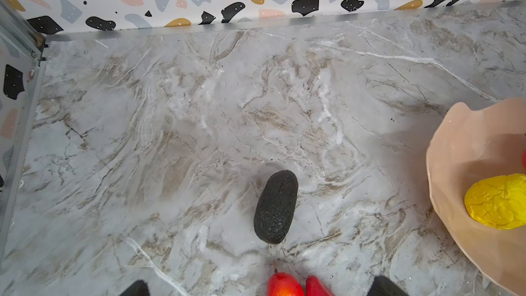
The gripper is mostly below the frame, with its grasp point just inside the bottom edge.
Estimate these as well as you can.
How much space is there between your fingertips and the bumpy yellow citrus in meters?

0.340

